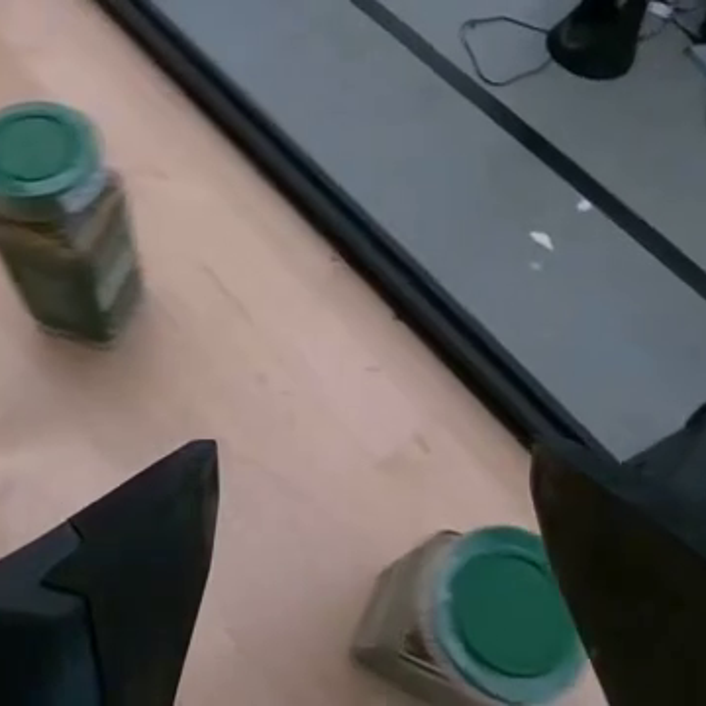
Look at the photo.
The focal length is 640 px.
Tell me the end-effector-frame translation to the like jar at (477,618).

right by 3.3 cm; down by 6.6 cm; forward by 3.5 cm

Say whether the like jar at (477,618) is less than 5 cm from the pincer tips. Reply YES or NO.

NO

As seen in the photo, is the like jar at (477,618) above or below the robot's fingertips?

below

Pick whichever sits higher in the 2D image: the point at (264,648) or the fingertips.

the fingertips

